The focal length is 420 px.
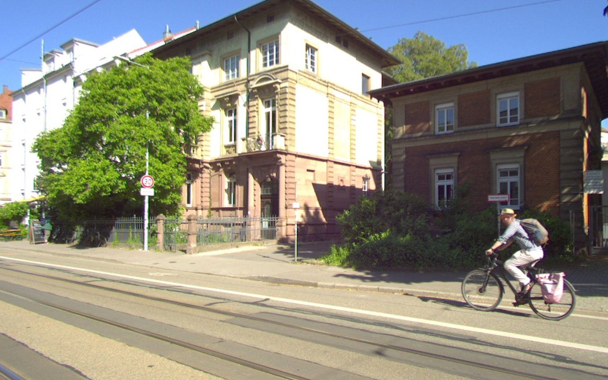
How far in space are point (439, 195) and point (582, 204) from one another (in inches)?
215

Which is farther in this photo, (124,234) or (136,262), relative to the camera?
(124,234)

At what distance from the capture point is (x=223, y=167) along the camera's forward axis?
86.7ft

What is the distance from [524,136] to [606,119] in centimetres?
1066

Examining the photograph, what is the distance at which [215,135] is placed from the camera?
1064 inches

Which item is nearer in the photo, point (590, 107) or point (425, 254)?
point (425, 254)

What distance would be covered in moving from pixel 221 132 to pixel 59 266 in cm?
1269

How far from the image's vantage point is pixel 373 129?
99.3 ft

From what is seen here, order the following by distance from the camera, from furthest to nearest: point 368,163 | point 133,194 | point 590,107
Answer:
point 368,163 > point 133,194 > point 590,107

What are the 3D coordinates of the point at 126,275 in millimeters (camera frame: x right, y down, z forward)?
(-5500, 2589, 13220)

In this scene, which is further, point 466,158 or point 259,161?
point 259,161

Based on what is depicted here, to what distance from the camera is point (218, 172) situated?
87.7 ft

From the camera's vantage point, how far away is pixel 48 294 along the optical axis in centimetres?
899

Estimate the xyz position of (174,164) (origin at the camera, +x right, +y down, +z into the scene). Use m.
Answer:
(-6.55, -1.23, 21.71)

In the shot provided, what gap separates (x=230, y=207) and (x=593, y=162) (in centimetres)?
2079

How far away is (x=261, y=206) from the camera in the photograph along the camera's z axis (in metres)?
24.3

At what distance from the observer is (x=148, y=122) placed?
2086cm

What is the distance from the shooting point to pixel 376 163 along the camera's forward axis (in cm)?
3028

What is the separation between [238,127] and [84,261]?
1121 centimetres

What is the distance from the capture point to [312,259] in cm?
1686

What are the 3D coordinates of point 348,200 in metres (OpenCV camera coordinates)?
(2.93, 0.68, 27.28)

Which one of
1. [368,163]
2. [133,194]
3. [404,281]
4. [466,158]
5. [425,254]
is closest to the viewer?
[404,281]

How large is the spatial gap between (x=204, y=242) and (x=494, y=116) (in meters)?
14.8
